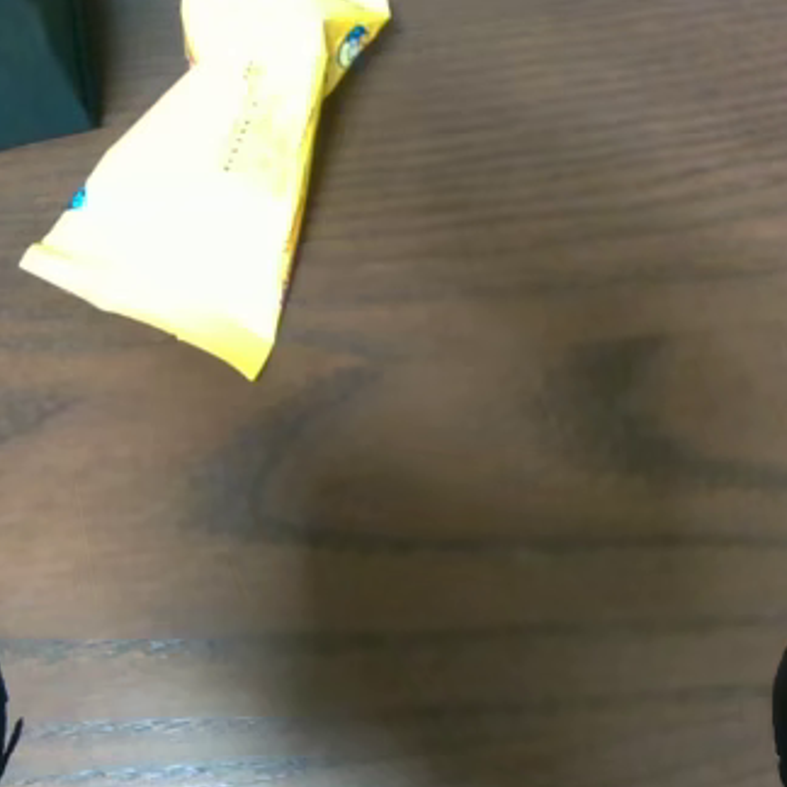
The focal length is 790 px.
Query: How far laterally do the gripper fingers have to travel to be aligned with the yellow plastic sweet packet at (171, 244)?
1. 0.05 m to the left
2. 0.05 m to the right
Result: 1
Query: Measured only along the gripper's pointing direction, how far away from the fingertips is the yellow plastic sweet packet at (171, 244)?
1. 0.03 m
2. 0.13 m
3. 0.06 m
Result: 2
